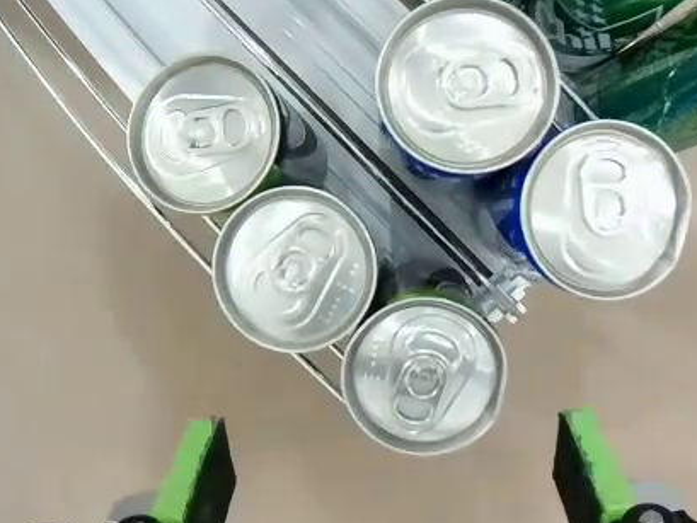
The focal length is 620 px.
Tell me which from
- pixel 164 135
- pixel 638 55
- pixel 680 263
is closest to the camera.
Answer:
pixel 164 135

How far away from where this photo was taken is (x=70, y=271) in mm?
333

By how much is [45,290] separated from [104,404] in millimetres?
76

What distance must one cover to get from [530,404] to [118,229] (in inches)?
9.66

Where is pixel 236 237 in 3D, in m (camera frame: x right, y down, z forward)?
(-0.036, -0.007, 0.195)

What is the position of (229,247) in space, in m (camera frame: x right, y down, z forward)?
(-0.039, -0.004, 0.195)

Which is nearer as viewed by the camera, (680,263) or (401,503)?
(680,263)

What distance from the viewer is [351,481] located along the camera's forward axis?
12.85 inches

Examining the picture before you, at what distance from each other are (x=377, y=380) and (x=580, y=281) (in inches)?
2.76

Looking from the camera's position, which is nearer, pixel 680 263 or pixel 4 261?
pixel 680 263

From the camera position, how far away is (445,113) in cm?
16.6

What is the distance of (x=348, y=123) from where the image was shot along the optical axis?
30.5 cm

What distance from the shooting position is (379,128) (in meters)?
0.303

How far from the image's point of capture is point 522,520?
1.046 ft

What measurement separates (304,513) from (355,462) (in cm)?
4.5

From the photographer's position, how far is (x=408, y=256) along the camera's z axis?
0.308m

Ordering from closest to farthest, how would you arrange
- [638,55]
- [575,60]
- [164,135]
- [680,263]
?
[164,135] → [638,55] → [575,60] → [680,263]

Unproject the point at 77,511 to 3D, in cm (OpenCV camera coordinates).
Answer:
(-17.7, 16.2, 34.8)

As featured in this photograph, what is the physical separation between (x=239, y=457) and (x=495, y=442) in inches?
5.60

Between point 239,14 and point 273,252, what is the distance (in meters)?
0.174

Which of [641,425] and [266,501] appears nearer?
[641,425]

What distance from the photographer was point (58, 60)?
323 millimetres

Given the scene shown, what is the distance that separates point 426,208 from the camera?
0.998 ft
